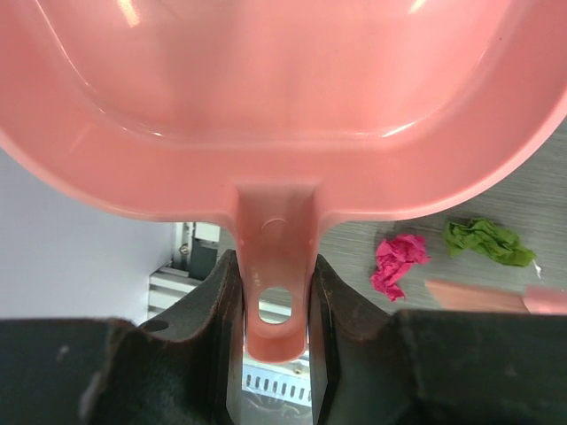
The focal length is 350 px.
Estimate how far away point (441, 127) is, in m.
0.10
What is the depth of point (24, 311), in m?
0.24
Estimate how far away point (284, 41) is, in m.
0.10
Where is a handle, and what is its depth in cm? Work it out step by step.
Position in the image: (276, 232)
Endpoints: (241, 274), (311, 274)
Span in the image = 311 − 241 = 70 px
Actual span ≈ 2.3 cm
Distance from the camera = focal length × actual span ÷ span in the image = 350 × 2.3 ÷ 70 = 11.5 cm
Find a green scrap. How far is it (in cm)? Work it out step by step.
Position in the image: (489, 239)
Endpoints: (443, 232), (523, 246)
Span in the image = √((523 − 443)² + (246 − 232)²) = 81 px
Actual span ≈ 7.4 cm
Distance from the camera = focal length × actual span ÷ span in the image = 350 × 7.4 ÷ 81 = 32.0 cm
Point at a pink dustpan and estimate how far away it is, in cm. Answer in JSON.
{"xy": [276, 121], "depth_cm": 11.3}
